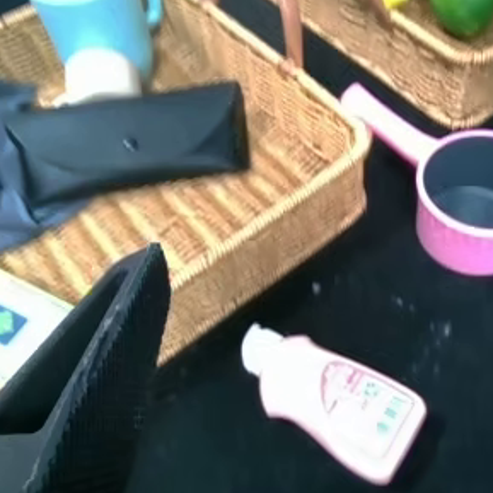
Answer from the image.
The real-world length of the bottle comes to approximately 114 millimeters.
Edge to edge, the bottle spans 46 millimeters.
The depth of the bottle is 304 millimeters.
